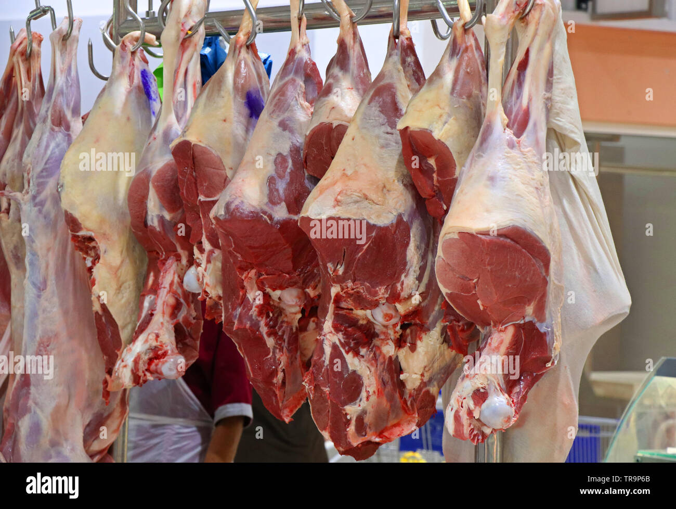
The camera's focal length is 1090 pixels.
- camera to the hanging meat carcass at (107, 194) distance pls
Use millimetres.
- Depth: 1609 millimetres.
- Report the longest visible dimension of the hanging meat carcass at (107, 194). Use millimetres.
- I'd say 503 millimetres.
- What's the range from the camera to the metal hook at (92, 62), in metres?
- Around 1.692 metres.
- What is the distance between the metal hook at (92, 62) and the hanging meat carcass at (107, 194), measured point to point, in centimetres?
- Straight line: 22.8 centimetres.
